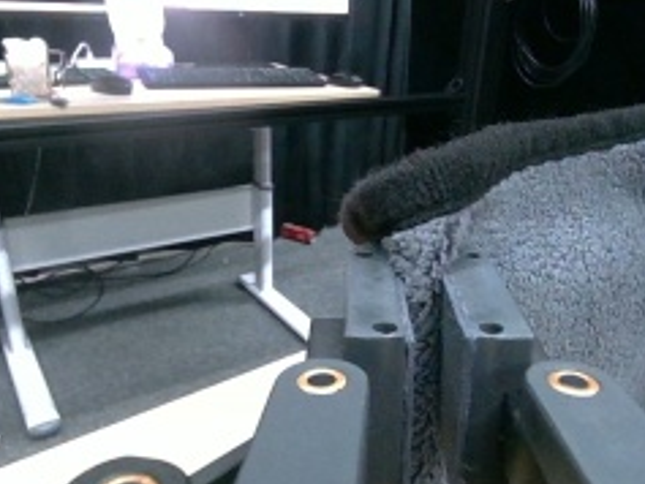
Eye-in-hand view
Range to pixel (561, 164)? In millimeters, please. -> 136 mm.
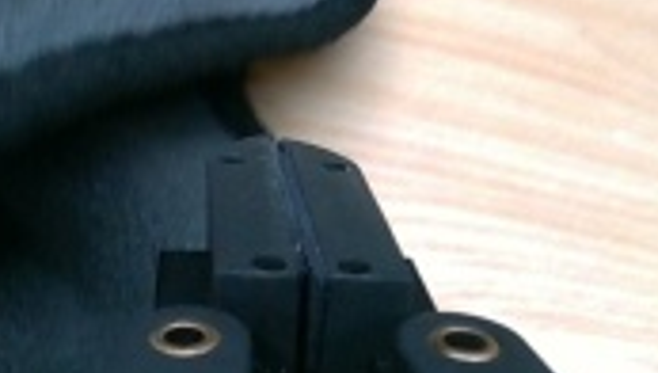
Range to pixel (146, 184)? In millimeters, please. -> 150 mm.
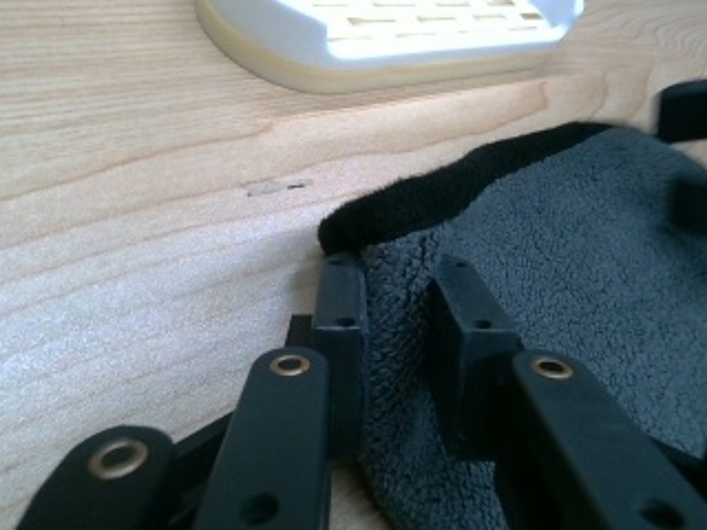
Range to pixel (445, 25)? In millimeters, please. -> 179 mm.
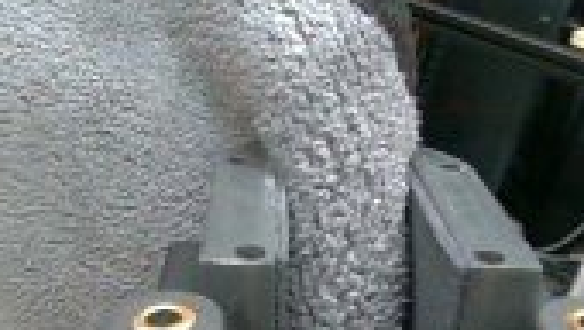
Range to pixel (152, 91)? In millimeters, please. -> 115 mm.
